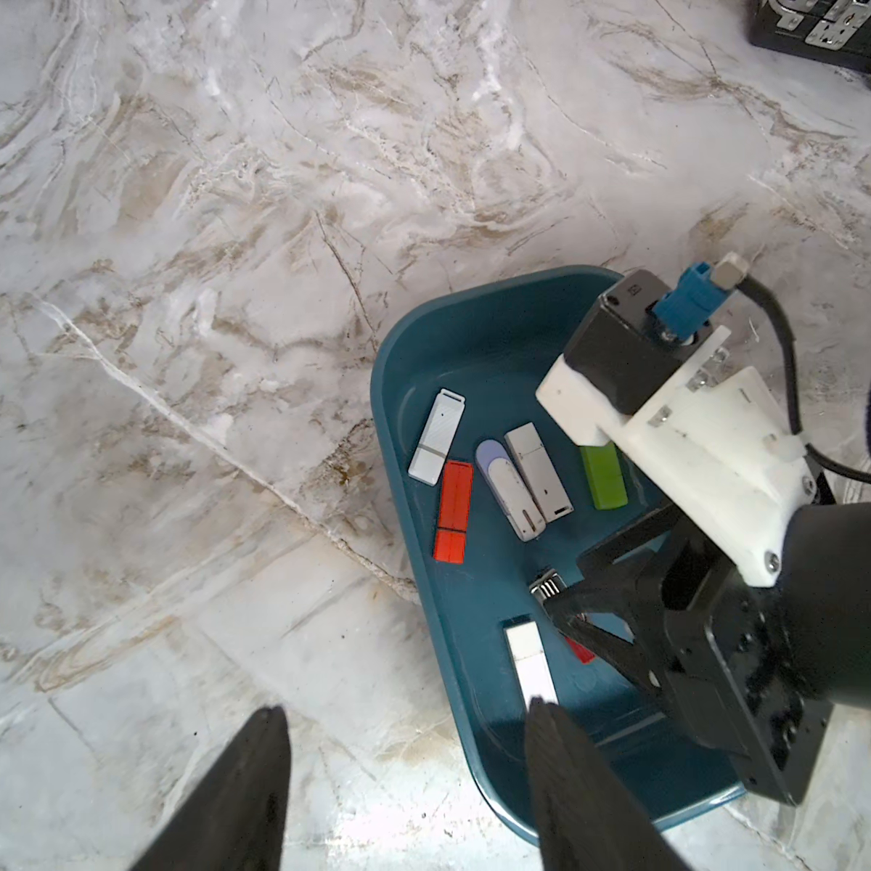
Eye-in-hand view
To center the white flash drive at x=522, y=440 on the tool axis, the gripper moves 6.7 cm to the right and 4.2 cm down.
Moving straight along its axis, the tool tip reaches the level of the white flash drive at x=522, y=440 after 20.2 cm.
